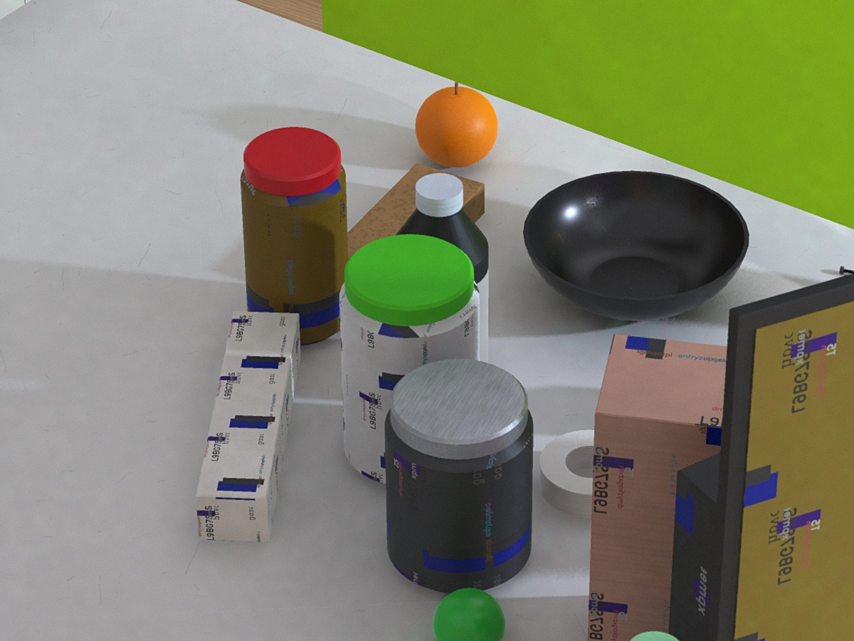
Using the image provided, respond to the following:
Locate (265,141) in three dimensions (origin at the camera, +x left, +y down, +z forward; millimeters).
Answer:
(105, -117, 1972)

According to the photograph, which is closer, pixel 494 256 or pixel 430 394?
pixel 430 394

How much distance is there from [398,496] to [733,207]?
0.402m

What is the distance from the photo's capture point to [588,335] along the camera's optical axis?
2.026 meters

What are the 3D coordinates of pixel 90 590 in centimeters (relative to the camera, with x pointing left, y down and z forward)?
(20.4, 16.3, 182.4)

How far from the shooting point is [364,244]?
2.068 metres

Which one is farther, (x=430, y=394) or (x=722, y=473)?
(x=430, y=394)

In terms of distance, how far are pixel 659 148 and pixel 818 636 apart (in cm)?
123.3

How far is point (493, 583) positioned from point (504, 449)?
0.315 feet

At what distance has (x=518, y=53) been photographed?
8.730ft

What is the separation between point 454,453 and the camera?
1.751 m

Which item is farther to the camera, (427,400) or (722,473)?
(427,400)

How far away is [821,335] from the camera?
1309 mm

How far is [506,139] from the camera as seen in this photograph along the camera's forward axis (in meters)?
2.221

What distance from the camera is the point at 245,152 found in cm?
196.3

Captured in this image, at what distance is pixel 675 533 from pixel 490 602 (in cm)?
16.9

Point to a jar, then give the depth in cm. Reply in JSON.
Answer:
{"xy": [459, 476], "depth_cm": 175.6}

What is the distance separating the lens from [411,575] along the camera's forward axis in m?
1.816
